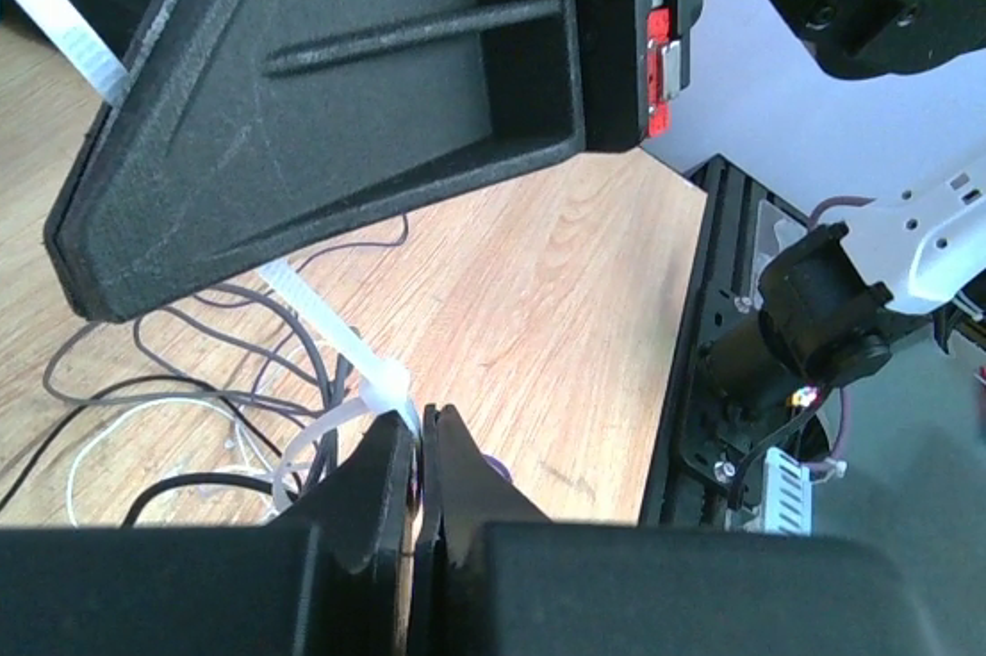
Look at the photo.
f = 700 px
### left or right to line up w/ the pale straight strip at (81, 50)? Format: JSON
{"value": "left"}

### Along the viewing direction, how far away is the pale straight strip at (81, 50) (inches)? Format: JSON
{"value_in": 3.5}

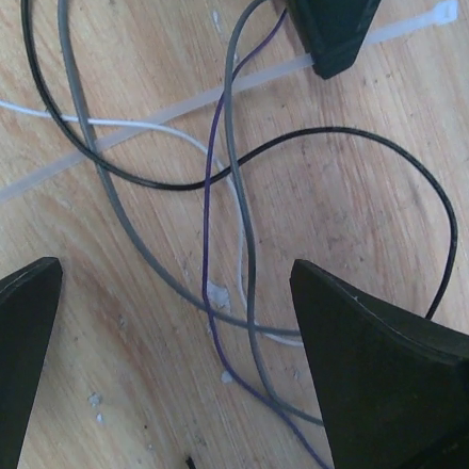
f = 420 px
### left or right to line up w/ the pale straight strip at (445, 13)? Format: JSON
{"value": "right"}

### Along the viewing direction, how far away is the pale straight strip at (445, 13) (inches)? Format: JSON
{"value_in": 9.1}

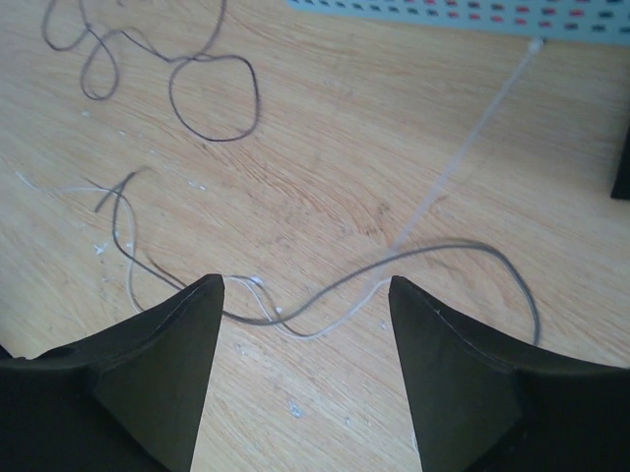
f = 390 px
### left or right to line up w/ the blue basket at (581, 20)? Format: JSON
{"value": "right"}

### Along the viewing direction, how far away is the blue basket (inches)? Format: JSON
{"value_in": 9.1}

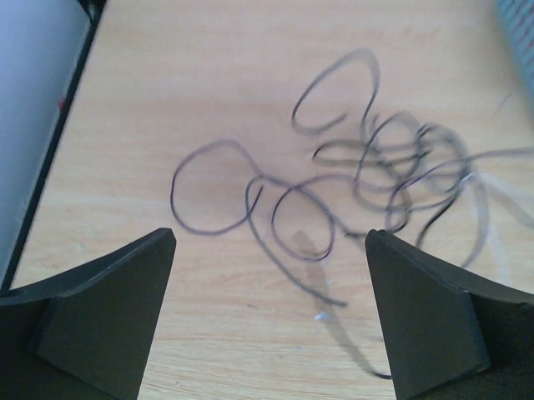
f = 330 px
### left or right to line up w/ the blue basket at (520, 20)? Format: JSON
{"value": "right"}

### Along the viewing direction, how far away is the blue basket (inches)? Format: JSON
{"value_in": 13.0}

